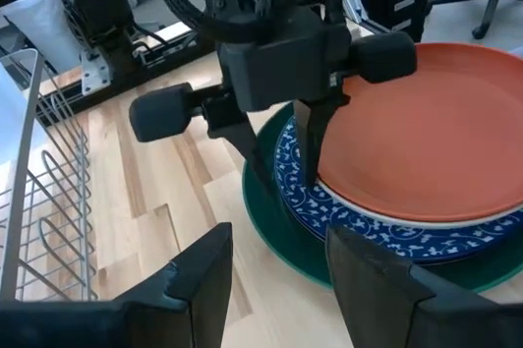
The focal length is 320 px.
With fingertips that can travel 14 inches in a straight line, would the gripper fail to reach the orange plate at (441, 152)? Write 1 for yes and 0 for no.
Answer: 0
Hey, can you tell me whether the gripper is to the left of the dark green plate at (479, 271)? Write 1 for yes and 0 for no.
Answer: 1
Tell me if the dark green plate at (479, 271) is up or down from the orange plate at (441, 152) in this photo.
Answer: Down.
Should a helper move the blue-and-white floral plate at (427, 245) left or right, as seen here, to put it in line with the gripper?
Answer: Left.
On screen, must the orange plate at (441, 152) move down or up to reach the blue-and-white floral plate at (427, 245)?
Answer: Down.
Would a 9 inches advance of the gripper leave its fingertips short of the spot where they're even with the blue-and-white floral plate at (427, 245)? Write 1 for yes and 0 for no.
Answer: 0
